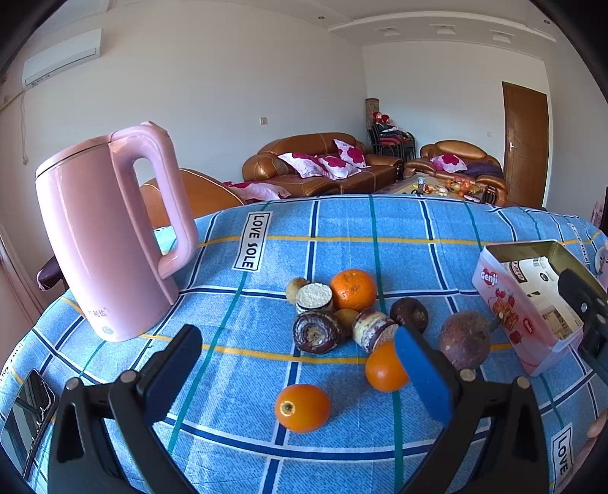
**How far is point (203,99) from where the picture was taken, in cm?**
Approx. 173.1 centimeters

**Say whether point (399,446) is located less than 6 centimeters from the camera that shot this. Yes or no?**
No

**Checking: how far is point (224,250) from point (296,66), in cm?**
Approx. 323.0 centimeters

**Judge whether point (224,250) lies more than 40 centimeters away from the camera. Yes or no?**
No

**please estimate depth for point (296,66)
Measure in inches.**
Approx. 90.2 inches

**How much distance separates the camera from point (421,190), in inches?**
Approx. 59.8 inches

